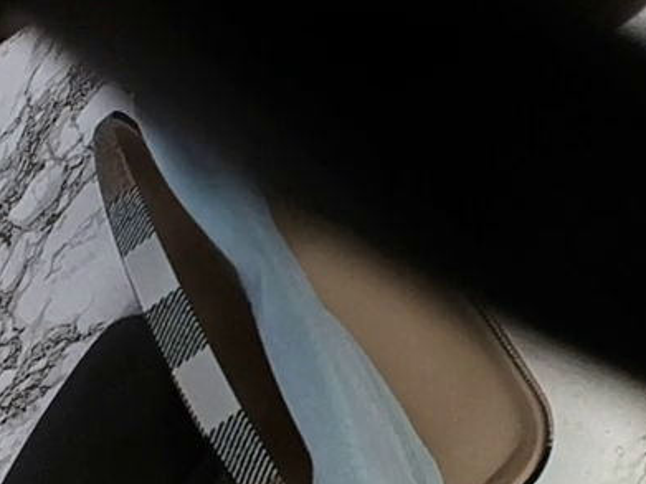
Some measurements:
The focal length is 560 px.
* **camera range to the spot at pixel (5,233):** 256 mm
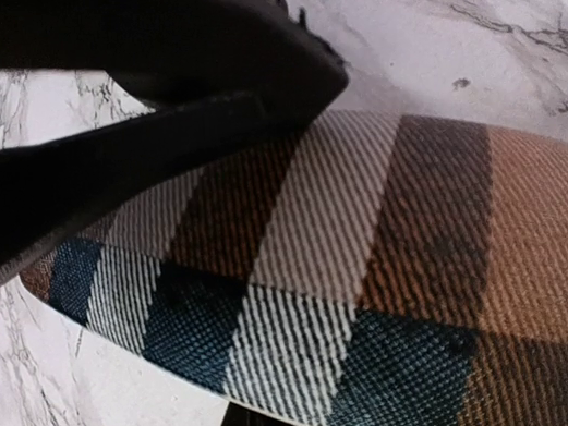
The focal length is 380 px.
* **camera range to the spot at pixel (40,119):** 188 mm
